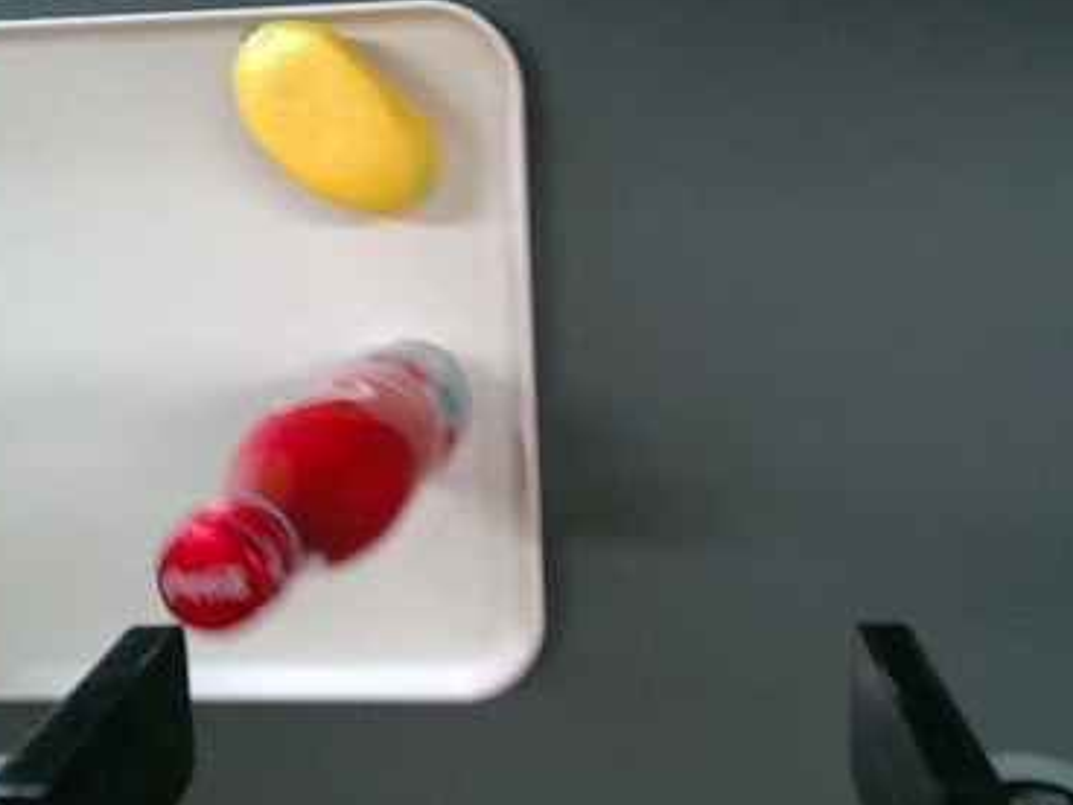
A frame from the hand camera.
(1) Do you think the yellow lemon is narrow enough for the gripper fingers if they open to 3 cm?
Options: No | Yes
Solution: No
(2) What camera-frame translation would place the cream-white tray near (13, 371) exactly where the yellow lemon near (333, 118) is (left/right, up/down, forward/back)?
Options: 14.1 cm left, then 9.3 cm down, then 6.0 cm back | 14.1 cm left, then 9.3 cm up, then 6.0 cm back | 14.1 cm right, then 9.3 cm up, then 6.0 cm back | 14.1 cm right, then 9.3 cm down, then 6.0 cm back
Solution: 14.1 cm right, then 9.3 cm up, then 6.0 cm back
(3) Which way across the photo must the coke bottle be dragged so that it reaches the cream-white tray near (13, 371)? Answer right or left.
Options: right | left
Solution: left
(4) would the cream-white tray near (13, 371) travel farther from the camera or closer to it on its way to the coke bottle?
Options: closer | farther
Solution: closer
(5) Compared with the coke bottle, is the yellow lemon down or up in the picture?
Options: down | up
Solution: up
